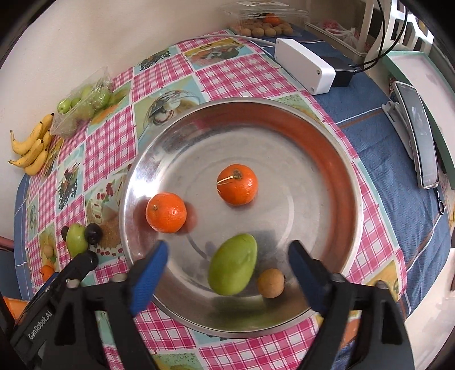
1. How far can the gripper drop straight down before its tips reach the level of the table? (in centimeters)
The tips are 3cm up.
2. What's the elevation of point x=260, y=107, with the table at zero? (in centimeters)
Its height is 3cm.
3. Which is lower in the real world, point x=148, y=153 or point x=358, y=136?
Point x=358, y=136 is lower.
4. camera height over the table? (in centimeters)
The camera is at 17cm.
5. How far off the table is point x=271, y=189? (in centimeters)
It's 0cm up.
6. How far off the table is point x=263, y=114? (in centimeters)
Its height is 2cm.
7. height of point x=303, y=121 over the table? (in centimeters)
It's 3cm up.
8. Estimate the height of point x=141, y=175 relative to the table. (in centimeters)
Its height is 2cm.
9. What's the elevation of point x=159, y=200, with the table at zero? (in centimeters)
It's 3cm up.
